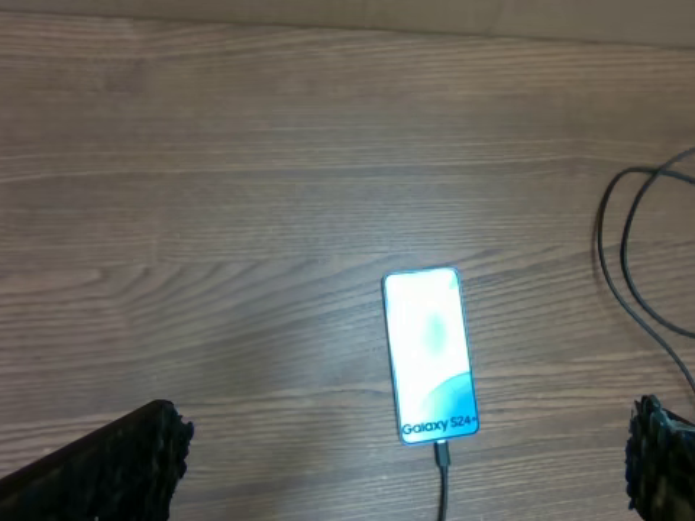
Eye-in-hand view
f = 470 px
<question>how wide would u say the phone is
Report lengths in millimeters.</question>
<answer>74</answer>
<question>From the image, estimate how long the phone really is. Report lengths in millimeters.</question>
<answer>157</answer>
